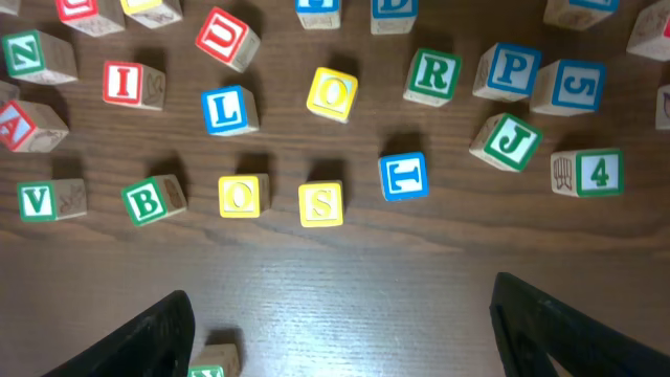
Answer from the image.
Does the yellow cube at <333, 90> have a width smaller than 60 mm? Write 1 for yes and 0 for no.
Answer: 1
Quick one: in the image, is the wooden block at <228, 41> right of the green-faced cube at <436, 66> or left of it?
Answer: Left.
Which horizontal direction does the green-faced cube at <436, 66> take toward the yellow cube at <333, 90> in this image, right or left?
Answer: Left.
